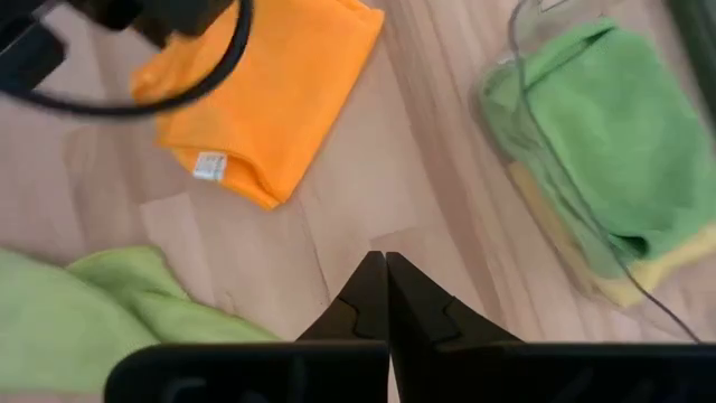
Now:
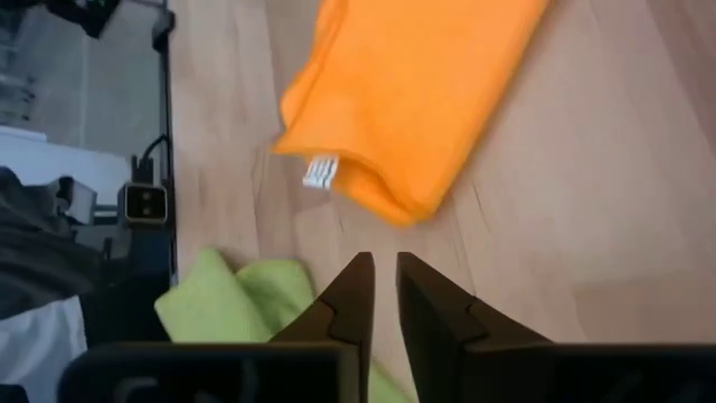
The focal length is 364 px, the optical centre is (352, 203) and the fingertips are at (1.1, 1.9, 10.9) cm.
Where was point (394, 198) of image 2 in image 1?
[263, 187]
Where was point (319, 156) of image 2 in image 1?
[205, 153]
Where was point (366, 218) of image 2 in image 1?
[230, 204]
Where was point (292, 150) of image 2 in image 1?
[179, 146]
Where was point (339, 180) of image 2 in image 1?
[226, 173]
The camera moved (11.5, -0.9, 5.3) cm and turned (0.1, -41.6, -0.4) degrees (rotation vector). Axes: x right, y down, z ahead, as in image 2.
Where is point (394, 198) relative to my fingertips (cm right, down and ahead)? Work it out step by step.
Same point in image 1: (263, 187)
Lens distortion: small
Without the rotation = (263, 187) rotated by (-0.1, 41.6, 0.4) degrees = (545, 186)
Parallax in x = 545 − 394 = 151 px
Pixels from centre = 545 − 352 = 193 px
Depth = (focal length × move right − pixels from centre × move ahead) ÷ parallax = (364 × 11.5 − 193 × 5.3) ÷ 151 = (4186 − 1022.9) ÷ 151 = 3163.1 ÷ 151 = 20.9 cm
Right of the camera = (x − centre x) × depth ÷ focal length = (394 − 352) × 20.9 ÷ 364 = 2.4 cm
Down from the camera = (y − centre y) × depth ÷ focal length = (198 − 203) × 20.9 ÷ 364 = -0.3 cm
Offset = (right, down, depth) − fingertips = (2.4, -0.3, 20.9) − (1.1, 1.9, 10.9) = (1.3, -2.2, 10.0) cm
Between the fingers? no
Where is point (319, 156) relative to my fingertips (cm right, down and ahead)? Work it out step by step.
Same point in image 1: (205, 153)
Lens distortion: small
Without the rotation = (205, 153) rotated by (-0.1, 41.6, 0.4) degrees = (482, 154)
Parallax in x = 482 − 319 = 163 px
Pixels from centre = 482 − 352 = 130 px
Depth = (focal length × move right − pixels from centre × move ahead) ÷ parallax = (364 × 11.5 − 130 × 5.3) ÷ 163 = (4186 − 689) ÷ 163 = 3497 ÷ 163 = 21.5 cm
Right of the camera = (x − centre x) × depth ÷ focal length = (319 − 352) × 21.5 ÷ 364 = -1.9 cm
Down from the camera = (y − centre y) × depth ÷ focal length = (156 − 203) × 21.5 ÷ 364 = -2.8 cm
Offset = (right, down, depth) − fingertips = (-1.9, -2.8, 21.5) − (1.1, 1.9, 10.9) = (-3.0, -4.7, 10.6) cm
Between the fingers? no
